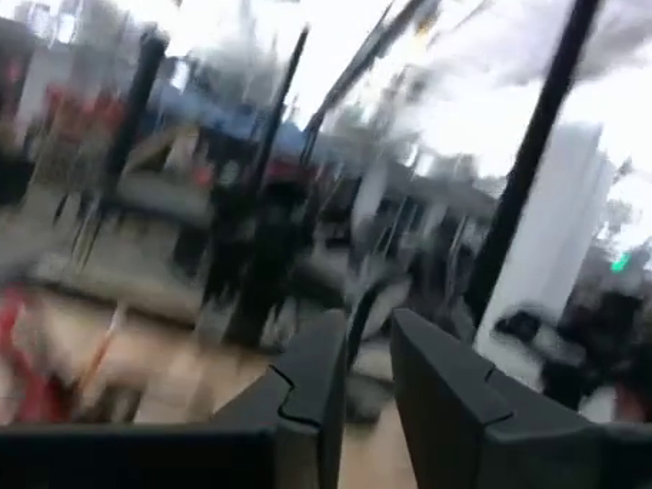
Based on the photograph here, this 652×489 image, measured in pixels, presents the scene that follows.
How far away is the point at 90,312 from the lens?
57.0 cm

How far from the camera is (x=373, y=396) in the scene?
0.620 m

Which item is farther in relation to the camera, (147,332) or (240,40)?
(240,40)

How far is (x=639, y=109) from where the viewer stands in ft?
9.633

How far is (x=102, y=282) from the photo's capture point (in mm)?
664

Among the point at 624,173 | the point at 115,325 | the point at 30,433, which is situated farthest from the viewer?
the point at 624,173

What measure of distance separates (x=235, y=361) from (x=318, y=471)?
54.9cm

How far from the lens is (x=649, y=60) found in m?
2.859

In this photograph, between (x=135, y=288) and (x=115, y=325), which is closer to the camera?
(x=115, y=325)

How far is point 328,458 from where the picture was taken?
0.064 meters

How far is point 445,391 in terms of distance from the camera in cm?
7.0

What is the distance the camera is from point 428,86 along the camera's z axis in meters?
2.906

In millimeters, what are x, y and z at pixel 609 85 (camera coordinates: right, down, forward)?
(1811, -1018, 2935)

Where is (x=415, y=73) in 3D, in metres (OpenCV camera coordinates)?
(0.556, -1.066, 2.890)

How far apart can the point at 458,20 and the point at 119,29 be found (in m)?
2.075

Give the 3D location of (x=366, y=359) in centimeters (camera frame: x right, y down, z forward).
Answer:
(6.0, 17.2, 69.0)

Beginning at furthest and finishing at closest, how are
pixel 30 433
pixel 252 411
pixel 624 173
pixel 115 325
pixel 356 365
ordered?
1. pixel 624 173
2. pixel 356 365
3. pixel 115 325
4. pixel 252 411
5. pixel 30 433

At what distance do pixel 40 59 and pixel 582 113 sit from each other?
335.8 cm

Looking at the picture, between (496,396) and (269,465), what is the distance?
0.135 feet

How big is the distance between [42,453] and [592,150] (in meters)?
3.426

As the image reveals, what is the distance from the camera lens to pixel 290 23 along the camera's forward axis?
2.820 metres

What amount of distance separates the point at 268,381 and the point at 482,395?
31 mm

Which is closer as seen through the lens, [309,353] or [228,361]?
[309,353]
